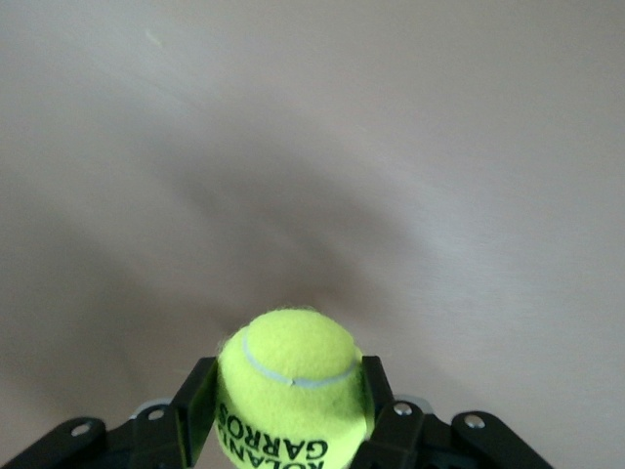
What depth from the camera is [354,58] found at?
0.23 metres

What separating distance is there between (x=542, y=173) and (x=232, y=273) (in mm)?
198

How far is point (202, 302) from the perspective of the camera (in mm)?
251

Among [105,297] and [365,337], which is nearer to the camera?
[365,337]

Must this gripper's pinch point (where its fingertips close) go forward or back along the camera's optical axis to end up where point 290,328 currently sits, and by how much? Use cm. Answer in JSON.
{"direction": "back", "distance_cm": 2.2}

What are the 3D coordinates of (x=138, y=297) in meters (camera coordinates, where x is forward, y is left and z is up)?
(0.257, 0.121, -0.042)

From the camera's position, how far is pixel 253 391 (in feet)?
0.42

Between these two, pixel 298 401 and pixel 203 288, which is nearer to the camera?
pixel 298 401

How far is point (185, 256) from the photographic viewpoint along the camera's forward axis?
252 mm

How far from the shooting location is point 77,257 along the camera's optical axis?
0.26 meters

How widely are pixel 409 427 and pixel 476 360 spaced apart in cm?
14.5

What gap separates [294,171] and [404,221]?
7.5cm

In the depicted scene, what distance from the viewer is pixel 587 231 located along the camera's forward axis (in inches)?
8.56

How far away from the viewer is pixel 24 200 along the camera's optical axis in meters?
0.27

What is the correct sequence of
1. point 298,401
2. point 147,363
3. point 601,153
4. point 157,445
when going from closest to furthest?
1. point 157,445
2. point 298,401
3. point 601,153
4. point 147,363

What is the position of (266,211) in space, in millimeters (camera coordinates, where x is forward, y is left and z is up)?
(243, 31, 16)

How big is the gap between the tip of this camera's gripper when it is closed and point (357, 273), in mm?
90

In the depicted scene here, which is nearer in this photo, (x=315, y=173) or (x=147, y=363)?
(x=315, y=173)

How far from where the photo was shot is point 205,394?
135 millimetres

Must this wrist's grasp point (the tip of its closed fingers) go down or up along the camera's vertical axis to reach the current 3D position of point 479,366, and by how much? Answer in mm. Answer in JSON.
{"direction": "down", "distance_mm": 20}

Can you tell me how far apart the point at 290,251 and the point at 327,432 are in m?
0.13

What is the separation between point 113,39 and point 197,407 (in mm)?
247

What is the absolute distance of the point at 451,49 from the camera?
0.22 metres

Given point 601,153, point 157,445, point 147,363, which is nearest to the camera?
point 157,445

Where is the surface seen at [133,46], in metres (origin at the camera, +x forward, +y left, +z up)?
(0.250, 0.121, 0.127)

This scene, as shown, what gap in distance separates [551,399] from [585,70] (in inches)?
7.58

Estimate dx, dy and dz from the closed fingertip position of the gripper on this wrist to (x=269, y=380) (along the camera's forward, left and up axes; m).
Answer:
(-0.036, 0.005, 0.011)
